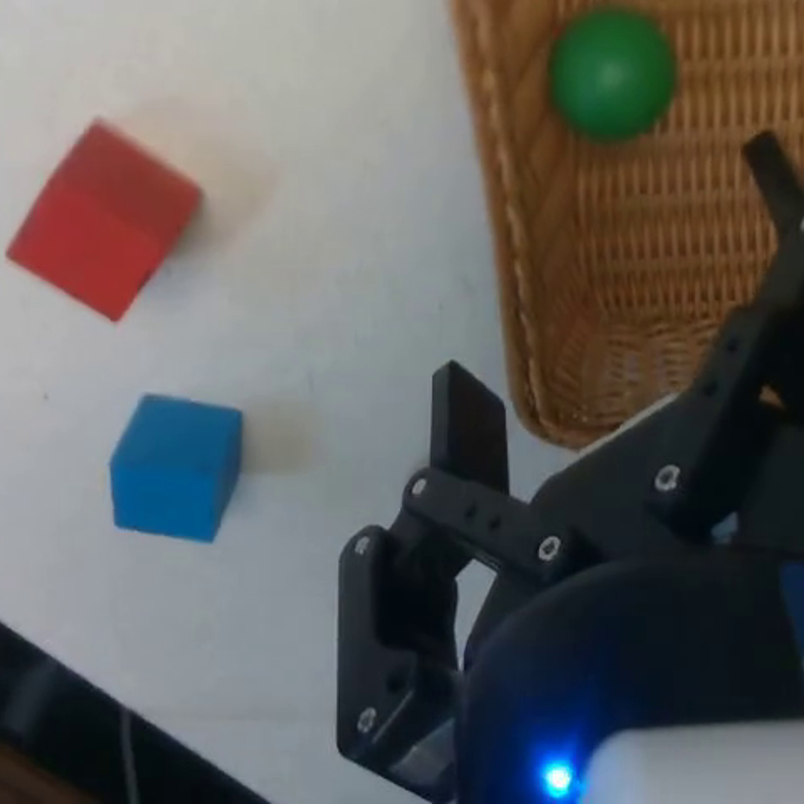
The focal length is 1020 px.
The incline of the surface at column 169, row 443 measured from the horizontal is 89°.
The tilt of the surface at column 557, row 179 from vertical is 21°.
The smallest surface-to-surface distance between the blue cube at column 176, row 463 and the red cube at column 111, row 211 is 8.5 centimetres.
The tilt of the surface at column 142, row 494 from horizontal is 0°.
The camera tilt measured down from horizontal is 48°.
